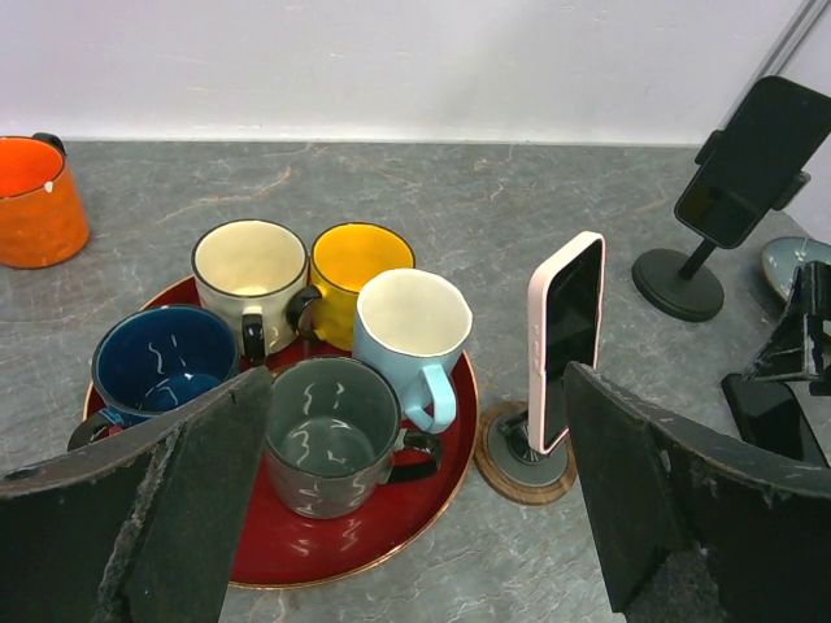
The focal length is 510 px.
Operator: Depth estimate for the red tray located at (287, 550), please. Measure in centimetres.
Robot: About 34.7 cm.
Operator: do i go right to grab the phone stand located at (533, 479)?
Robot: yes
Operator: how far are the fingertips from the white cup located at (249, 265)? Measure in centimetres.
Robot: Roughly 33.9 cm.
Operator: How much farther forward along the gripper's axis is the phone stand located at (533, 479) than the fingertips? Measure in centimetres.
Robot: It's 7.7 cm.
Operator: What lateral correction lines the TCP up with the red tray? Measure in centimetres.
Robot: It comes to 9.1 cm to the left.
